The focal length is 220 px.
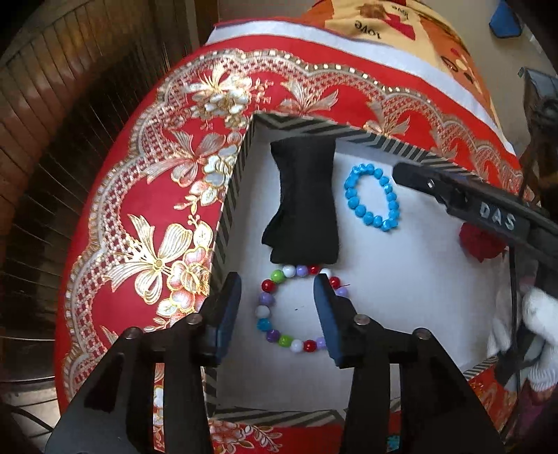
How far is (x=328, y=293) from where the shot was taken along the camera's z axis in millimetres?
99

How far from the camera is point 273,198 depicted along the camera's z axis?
17.3cm

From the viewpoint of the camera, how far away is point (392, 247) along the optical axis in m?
0.168

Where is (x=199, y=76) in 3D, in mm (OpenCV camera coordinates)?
(-102, -201, 219)

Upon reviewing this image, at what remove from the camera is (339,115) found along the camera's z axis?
0.728 feet

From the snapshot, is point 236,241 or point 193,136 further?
point 193,136

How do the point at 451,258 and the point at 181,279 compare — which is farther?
the point at 451,258

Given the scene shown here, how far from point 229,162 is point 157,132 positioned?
0.100 meters

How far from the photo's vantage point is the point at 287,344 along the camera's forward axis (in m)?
0.128

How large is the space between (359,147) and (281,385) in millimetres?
212

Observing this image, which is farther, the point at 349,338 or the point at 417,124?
the point at 417,124

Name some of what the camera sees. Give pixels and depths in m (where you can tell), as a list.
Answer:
- striped-rim box (230, 195): 0.137 m
- black cloth bow (303, 205): 0.140 m
- multicoloured bead bracelet (296, 311)
- blue bead bracelet (372, 197)

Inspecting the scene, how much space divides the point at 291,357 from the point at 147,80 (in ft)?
1.756

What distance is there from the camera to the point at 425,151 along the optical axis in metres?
0.172

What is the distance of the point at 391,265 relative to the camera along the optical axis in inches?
6.38

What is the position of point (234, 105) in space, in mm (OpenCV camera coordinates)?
(-48, -141, 216)

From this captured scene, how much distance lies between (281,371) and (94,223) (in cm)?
20.8

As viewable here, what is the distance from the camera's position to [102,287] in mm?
134
